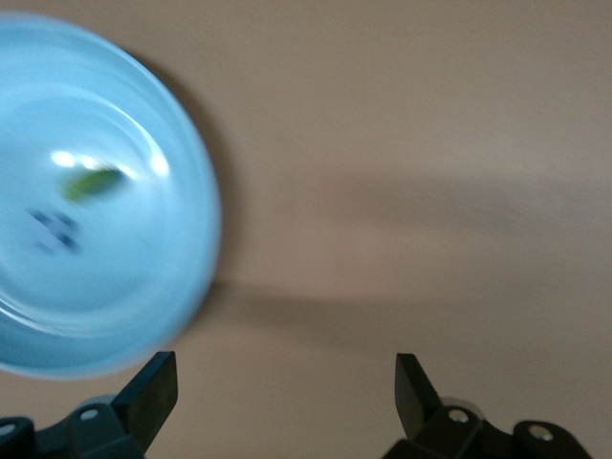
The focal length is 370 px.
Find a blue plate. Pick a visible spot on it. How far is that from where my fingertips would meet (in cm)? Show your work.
Where the fingertips would meet: at (285, 373), depth ≈ 16.4 cm
Blue plate: at (107, 262), depth ≈ 23.0 cm
Forward = object depth - fingertip depth = 23.0 - 16.4 = 6.6 cm
Right of the fingertips ≈ -11.5 cm
Down from the fingertips ≈ -4.4 cm
Distance = √(forward² + right² + down²) = √(6.6² + (-11.5)² + (-4.4)²) = 14.0 cm
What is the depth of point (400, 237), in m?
0.231
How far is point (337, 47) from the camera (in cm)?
21.3
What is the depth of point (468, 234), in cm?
23.0
